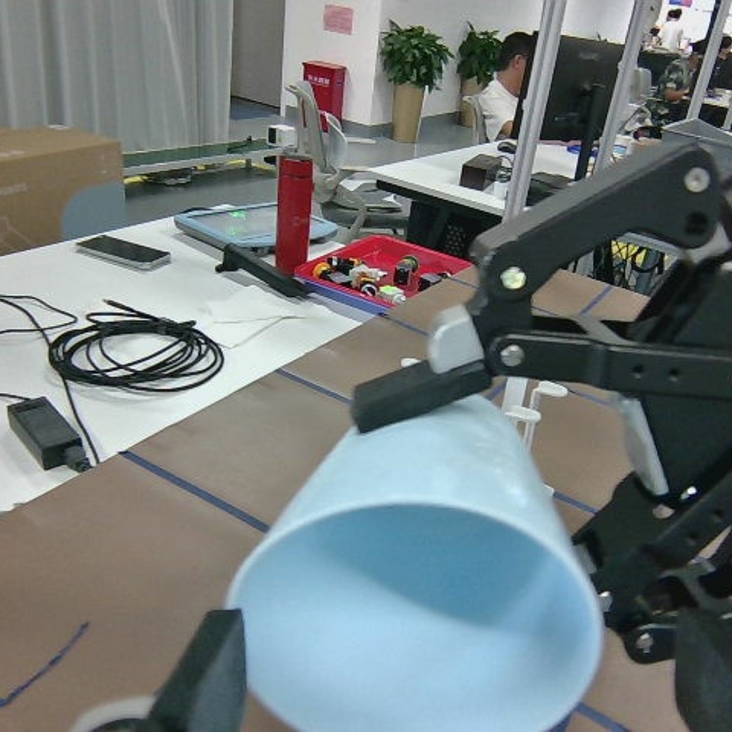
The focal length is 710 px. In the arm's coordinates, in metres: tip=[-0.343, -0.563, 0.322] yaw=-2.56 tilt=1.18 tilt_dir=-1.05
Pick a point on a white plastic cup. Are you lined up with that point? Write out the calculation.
White plastic cup: at (417, 595)
Where the gripper would land if lowered vertically: (467, 622)
Gap right in the picture ≈ -0.007 m
Gap up in the picture ≈ 0.038 m
Picture right, in the arm's axes = (cos(yaw), sin(yaw)) = (cos(-2.56), sin(-2.56)) = (-0.836, -0.549)
Picture up, in the arm's axes = (-sin(yaw), cos(yaw)) = (0.549, -0.836)
Move = gap right × picture right + gap up × picture up = -0.007 × (-0.836, -0.549) + 0.038 × (0.549, -0.836) = (0.027, -0.028) m
New position = tip + move = (-0.343, -0.563) + (0.027, -0.028) = (-0.316, -0.591) m
Length of the move = √(0.027² + (-0.028)²) = 0.039 m
Lined up (within 0.02 m)? 0.039 ≥ 0.02, so no
